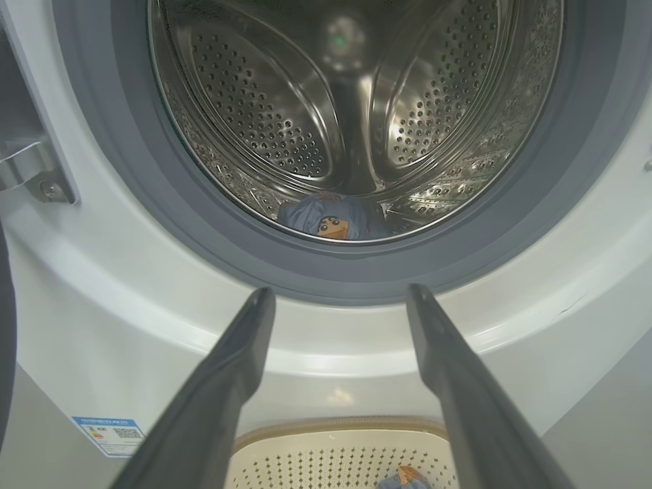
**What's the camera-distance offset of pixel x=91, y=457 beyond pixel x=119, y=58?
A. 20 cm
B. 28 cm
C. 39 cm
D. 55 cm**
B

**What's the camera's distance to pixel x=528, y=322?
A. 28 cm
B. 54 cm**
A

**Can you tell how far the metal hinge at pixel x=16, y=170 is from the camera?
A. 17 cm
B. 8 cm**
A

**Does pixel x=531, y=218 appear deeper in the image than pixel x=142, y=353?
A. No
B. Yes**
A

**Please compute the straight-line distance between the metal hinge at pixel x=16, y=170 and pixel x=547, y=162.
A. 31 cm
B. 60 cm**
A

**distance camera pixel x=629, y=292
A. 10 cm
B. 16 cm
C. 7 cm
D. 25 cm**
D

**How far back from the lens is pixel x=547, y=162?
A. 34 cm
B. 21 cm**
B

**What's the as-the-crow-flies distance from pixel x=119, y=58 to pixel x=142, y=353?
A. 22 cm
B. 33 cm
C. 10 cm
D. 14 cm**
A

